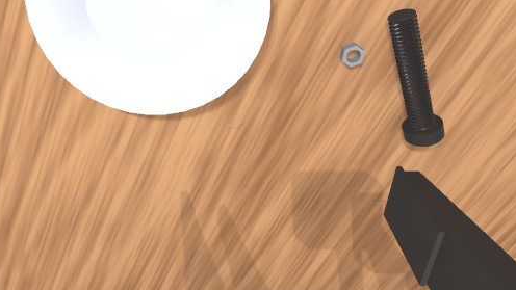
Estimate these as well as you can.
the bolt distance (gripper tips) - 22.2 centimetres
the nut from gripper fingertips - 21.4 centimetres
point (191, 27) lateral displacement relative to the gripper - 0.3 centimetres to the right
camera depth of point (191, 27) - 26.8 centimetres
